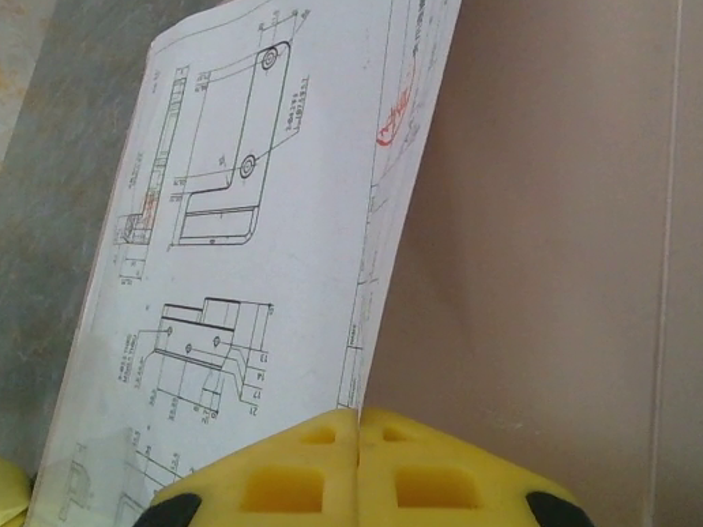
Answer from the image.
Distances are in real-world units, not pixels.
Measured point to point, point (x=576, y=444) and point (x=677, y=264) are 34mm apart.
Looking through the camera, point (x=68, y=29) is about 397mm away.
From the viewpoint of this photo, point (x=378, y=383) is 121mm away.
